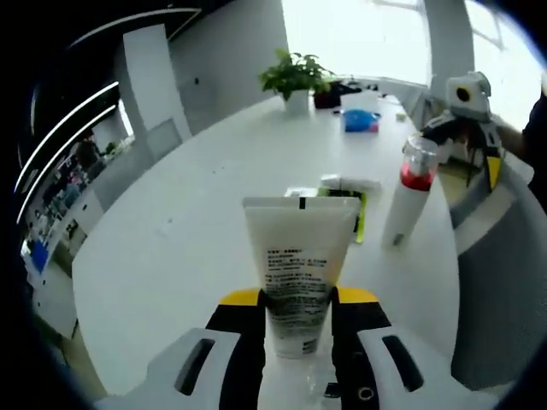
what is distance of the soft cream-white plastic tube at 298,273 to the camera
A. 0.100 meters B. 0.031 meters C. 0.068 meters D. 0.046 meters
A. 0.100 meters
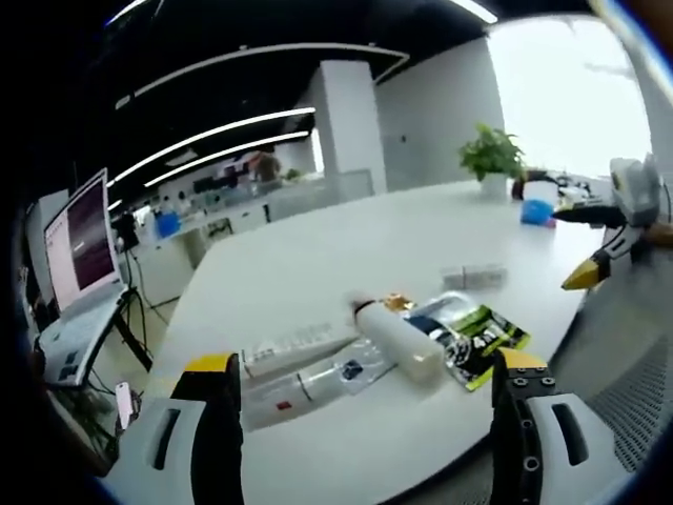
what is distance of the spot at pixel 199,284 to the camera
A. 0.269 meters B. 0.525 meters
B. 0.525 meters
